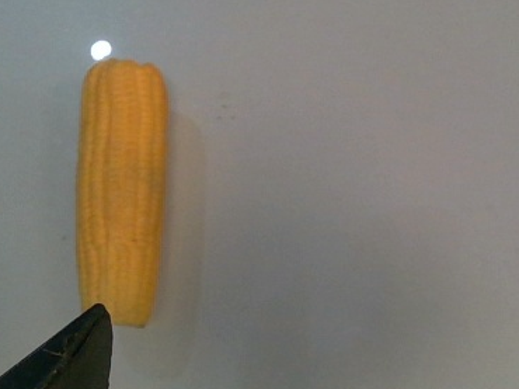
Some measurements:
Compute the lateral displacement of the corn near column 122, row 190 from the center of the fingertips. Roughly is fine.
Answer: Left by 10 cm.
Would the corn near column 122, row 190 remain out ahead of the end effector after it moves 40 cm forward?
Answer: No.
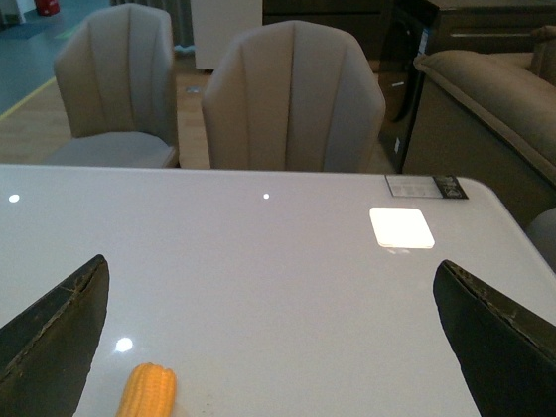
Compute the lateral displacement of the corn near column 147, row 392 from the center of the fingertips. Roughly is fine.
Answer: Left by 9 cm.
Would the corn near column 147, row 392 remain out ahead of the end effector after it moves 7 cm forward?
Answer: Yes.
